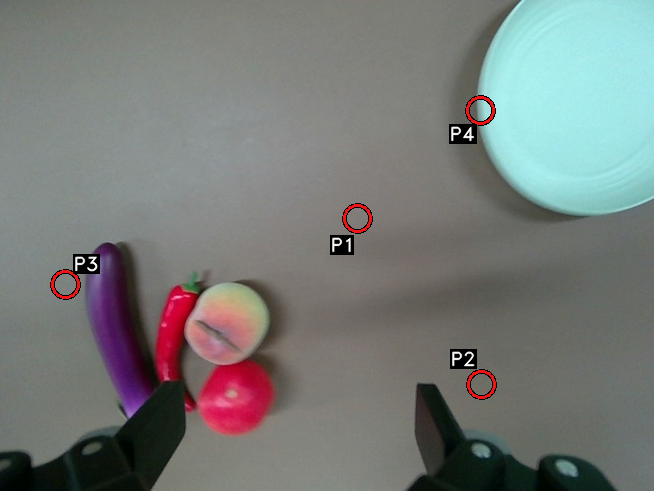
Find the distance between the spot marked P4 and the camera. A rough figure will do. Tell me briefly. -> It's roughly 37 centimeters from the lens.
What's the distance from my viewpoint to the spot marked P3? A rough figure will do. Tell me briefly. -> Close to 46 centimeters.
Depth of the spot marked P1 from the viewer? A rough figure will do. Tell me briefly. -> Around 42 centimeters.
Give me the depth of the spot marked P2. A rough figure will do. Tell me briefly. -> The depth is 45 centimeters.
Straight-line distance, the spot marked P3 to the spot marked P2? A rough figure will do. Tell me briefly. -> Around 49 centimeters.
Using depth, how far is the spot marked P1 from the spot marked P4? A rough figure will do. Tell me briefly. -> roughly 16 centimeters
